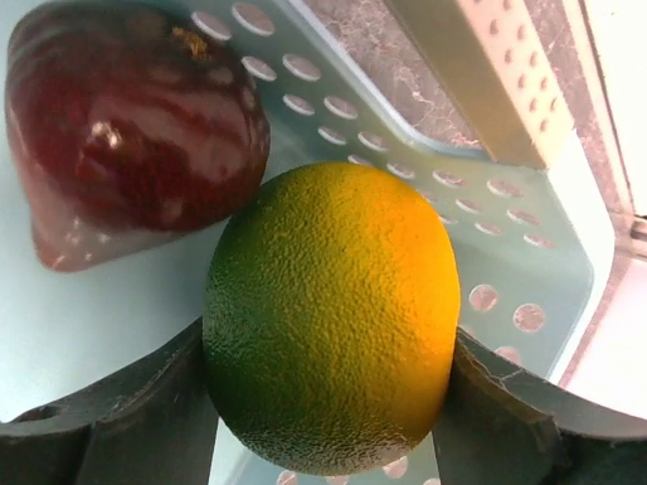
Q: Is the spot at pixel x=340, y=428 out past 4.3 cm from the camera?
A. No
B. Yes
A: B
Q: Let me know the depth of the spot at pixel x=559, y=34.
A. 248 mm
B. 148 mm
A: A
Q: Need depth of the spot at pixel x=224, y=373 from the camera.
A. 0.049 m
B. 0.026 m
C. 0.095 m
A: C
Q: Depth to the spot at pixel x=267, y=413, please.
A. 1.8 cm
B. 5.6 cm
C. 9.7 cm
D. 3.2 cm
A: C
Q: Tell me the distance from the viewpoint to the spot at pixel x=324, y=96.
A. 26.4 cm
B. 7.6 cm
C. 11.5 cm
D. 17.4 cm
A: C
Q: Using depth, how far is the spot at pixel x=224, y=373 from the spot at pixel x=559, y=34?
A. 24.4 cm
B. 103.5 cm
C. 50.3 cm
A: A
